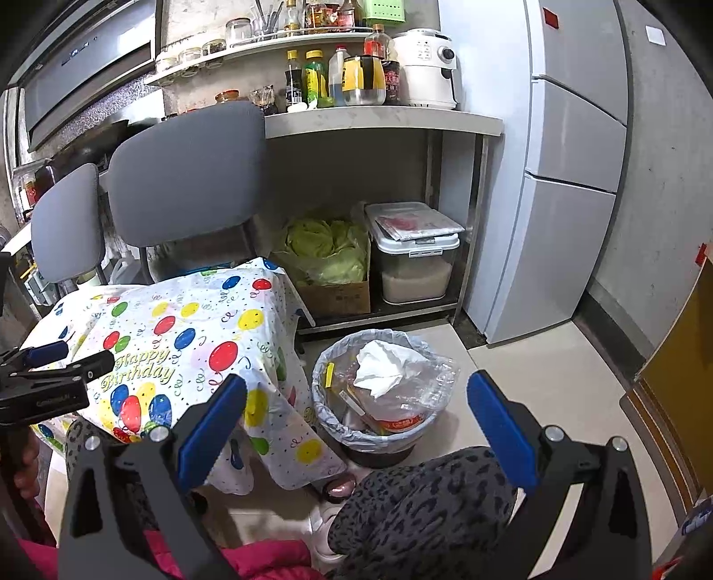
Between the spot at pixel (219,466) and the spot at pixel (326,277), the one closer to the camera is the spot at pixel (219,466).
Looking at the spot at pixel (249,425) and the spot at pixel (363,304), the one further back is the spot at pixel (363,304).
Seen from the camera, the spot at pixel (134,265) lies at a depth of 82 centimeters.
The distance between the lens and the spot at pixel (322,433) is 53 centimeters.
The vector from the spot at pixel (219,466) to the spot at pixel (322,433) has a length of 27 centimeters.
